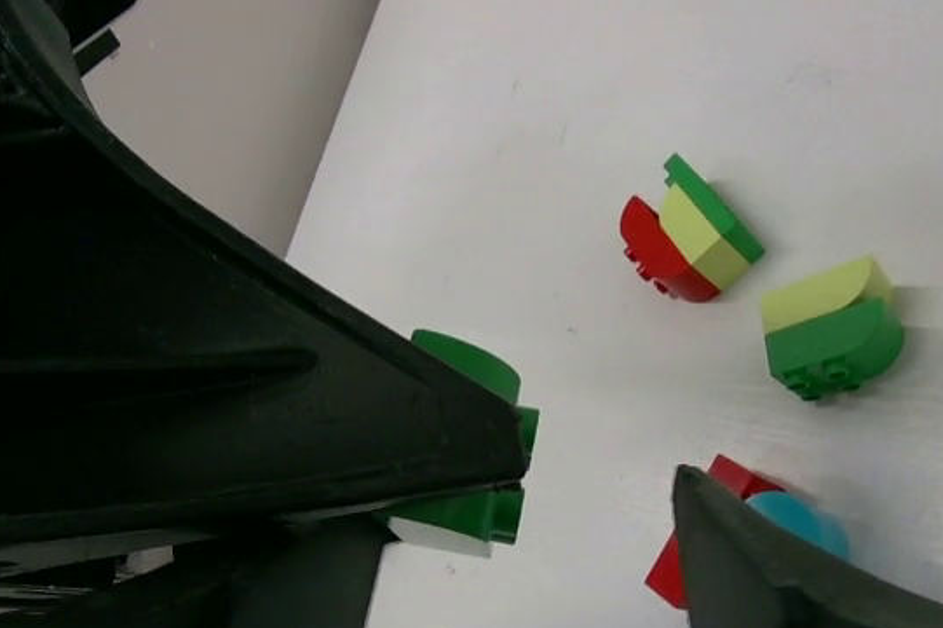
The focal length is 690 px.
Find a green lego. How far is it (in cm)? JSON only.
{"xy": [823, 356], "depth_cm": 26.5}
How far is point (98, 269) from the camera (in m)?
0.105
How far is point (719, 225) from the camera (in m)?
0.317
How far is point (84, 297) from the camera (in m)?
0.103
